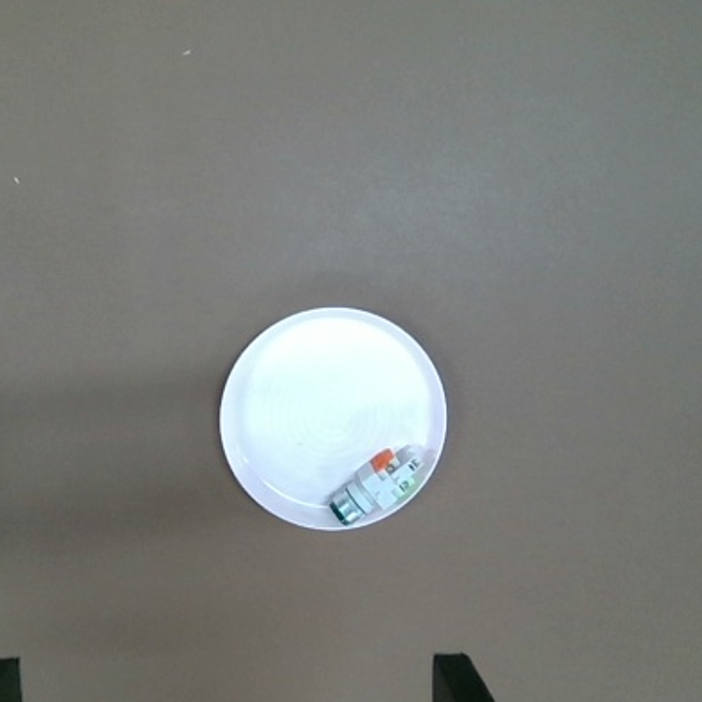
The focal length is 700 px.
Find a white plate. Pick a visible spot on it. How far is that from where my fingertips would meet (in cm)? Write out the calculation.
Where the fingertips would meet: pixel (228, 668), depth ≈ 16.4 cm
White plate: pixel (332, 386), depth ≈ 57.5 cm
Ahead = object depth - fingertip depth = 57.5 - 16.4 = 41.1 cm
Right of the fingertips ≈ 5.8 cm
Down from the fingertips ≈ -8.4 cm
Straight-line distance = √(ahead² + right² + down²) = √(41.1² + 5.8² + (-8.4)²) = 42.3 cm
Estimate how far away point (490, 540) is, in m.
0.600
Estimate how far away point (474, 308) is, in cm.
56.6
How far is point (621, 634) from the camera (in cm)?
61.2
